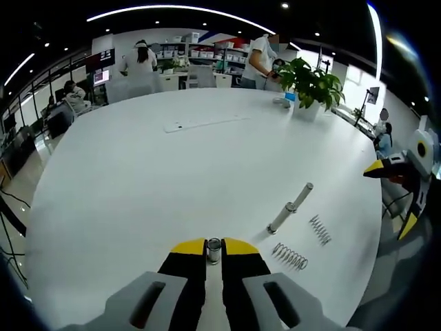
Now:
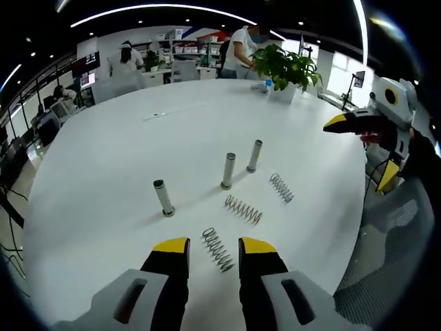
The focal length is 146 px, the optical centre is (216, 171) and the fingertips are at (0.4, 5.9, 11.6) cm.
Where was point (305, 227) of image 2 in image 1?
[336, 268]
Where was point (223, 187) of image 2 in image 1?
[269, 231]
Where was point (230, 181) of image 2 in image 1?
[275, 223]
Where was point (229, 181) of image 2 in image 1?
[277, 226]
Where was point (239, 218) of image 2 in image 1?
[285, 264]
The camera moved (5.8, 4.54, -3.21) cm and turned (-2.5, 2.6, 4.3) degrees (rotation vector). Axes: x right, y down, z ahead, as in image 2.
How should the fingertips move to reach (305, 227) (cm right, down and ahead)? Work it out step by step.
Match in image 1: (336, 268)
Lens distortion: too large to triangulate
Depth by eye ≈ 17.0 cm
Right of the camera ≈ 12.7 cm
Down from the camera ≈ 8.1 cm
From the fingertips = (right, down, depth) - fingertips = (12.7, 8.1, 17.0) - (0.4, 5.9, 11.6) = (12.3, 2.2, 5.4) cm
Between the fingers? no
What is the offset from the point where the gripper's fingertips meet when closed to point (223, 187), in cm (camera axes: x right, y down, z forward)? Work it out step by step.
Match in image 1: (269, 231)
Lens distortion: too large to triangulate
Depth by eye ≈ 21.5 cm
Right of the camera = (x - centre x) · depth / focal length = (223 - 216) · 21.5 / 146 = 1.0 cm
Down from the camera = (y - centre y) · depth / focal length = (187 - 171) · 21.5 / 146 = 2.4 cm
From the fingertips = (right, down, depth) - fingertips = (1.0, 2.4, 21.5) - (0.4, 5.9, 11.6) = (0.6, -3.5, 9.9) cm
Between the fingers? no
